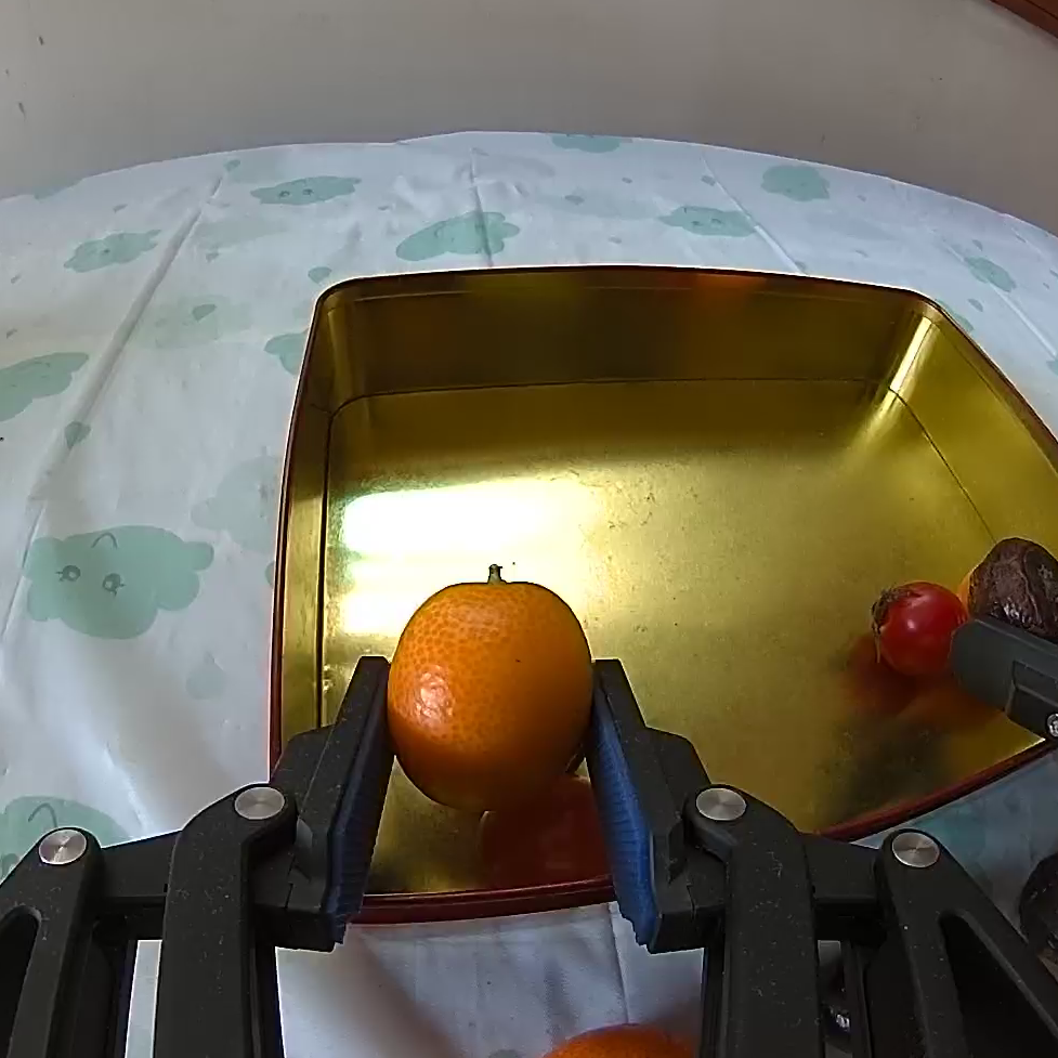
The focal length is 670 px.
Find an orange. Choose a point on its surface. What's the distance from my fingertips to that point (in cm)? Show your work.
Where the fingertips would meet: pixel (487, 677), depth ≈ 13.1 cm
Orange: pixel (492, 662), depth ≈ 10.0 cm
Forward = object depth - fingertip depth = 10.0 - 13.1 = -3.1 cm
Right of the fingertips ≈ 0.1 cm
Down from the fingertips ≈ -1.1 cm
Straight-line distance = √(forward² + right² + down²) = √((-3.1)² + 0.1² + (-1.1)²) = 3.3 cm
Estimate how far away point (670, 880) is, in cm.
6.7
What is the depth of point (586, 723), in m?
0.11
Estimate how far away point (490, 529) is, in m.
0.20
